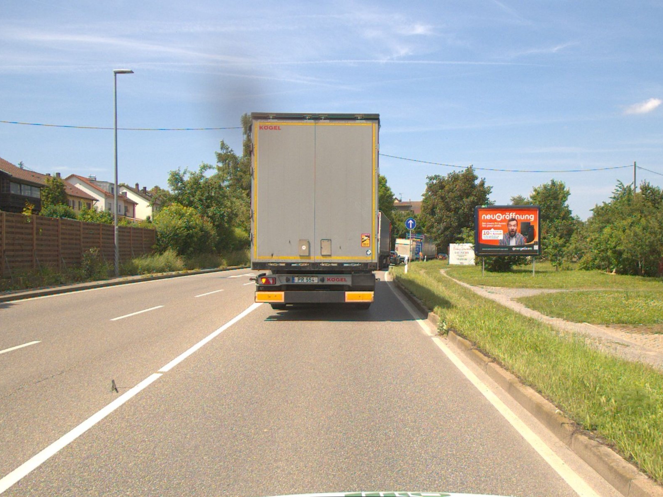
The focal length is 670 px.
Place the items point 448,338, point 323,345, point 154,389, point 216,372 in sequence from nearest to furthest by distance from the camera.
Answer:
1. point 154,389
2. point 216,372
3. point 323,345
4. point 448,338

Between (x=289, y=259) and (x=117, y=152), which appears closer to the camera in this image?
(x=289, y=259)

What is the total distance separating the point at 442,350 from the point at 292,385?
3151mm

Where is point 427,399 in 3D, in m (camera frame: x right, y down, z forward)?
(0.95, 1.43, 6.61)

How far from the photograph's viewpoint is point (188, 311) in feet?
50.1

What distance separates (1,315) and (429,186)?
60.2 metres

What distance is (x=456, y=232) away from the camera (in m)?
61.6

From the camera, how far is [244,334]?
11546mm

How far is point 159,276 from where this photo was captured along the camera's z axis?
1097 inches

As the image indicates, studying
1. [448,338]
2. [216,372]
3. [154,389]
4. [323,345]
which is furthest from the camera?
[448,338]

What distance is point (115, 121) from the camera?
27778 mm

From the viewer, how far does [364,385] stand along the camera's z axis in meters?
7.44

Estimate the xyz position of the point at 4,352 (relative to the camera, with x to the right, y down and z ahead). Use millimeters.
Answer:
(-4542, 1376, 9527)

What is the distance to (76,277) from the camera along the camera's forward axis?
2390 cm

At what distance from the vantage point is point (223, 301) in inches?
702

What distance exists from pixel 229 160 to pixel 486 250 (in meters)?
35.1

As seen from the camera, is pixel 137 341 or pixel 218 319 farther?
pixel 218 319

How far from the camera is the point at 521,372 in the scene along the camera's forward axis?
7.06m

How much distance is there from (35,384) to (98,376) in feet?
2.34

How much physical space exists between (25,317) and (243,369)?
7.51 meters

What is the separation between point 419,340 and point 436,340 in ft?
0.90

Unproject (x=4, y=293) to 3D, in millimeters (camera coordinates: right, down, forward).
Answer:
(-8814, 1163, 18483)

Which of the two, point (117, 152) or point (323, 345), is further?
point (117, 152)
